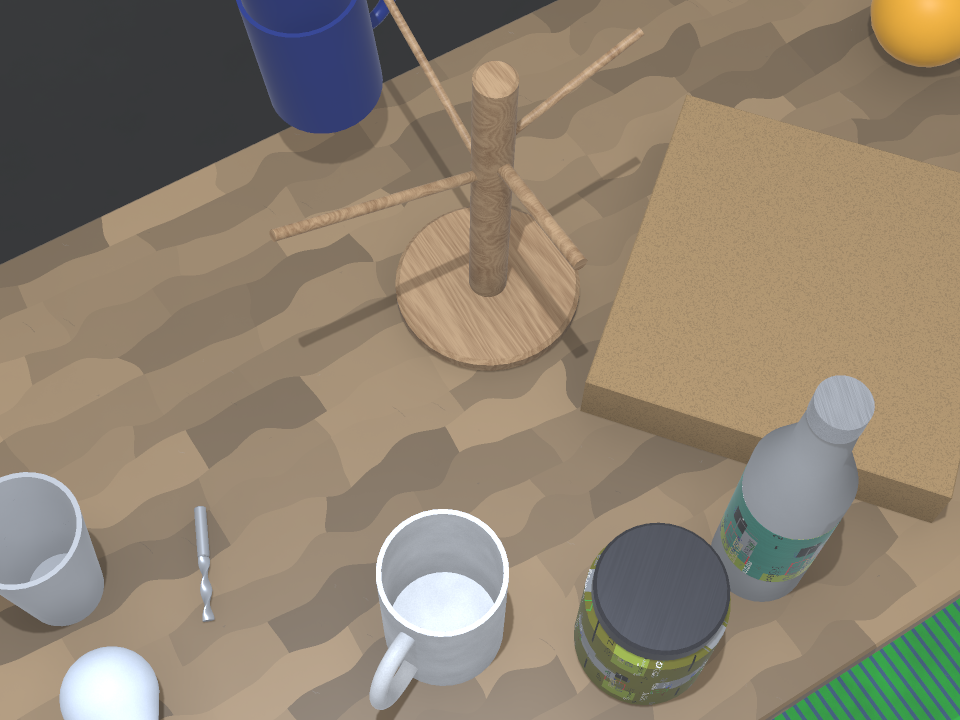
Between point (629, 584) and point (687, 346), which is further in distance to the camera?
point (687, 346)

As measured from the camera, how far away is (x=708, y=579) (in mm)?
803

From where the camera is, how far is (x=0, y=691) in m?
0.88

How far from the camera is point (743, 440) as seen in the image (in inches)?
36.30

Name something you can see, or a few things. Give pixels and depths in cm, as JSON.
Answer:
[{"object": "cup", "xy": [42, 546], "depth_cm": 89.7}, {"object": "bottle", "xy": [794, 493], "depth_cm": 77.2}]

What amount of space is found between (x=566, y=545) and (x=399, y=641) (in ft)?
0.54

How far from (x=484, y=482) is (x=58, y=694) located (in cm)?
29.3

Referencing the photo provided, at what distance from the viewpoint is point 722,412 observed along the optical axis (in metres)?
0.92

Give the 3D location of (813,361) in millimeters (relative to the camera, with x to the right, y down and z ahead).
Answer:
(215, 1, 934)

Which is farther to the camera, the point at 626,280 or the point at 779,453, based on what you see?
the point at 626,280

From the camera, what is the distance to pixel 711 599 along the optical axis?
2.616ft

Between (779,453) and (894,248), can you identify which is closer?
(779,453)

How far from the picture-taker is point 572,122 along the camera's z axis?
42.18 inches

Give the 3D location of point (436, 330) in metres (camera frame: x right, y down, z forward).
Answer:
(-0.029, -0.020, 0.976)

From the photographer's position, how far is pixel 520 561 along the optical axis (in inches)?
36.16

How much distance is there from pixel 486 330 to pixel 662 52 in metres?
0.28

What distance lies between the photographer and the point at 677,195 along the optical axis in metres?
0.99

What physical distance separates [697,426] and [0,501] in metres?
0.43
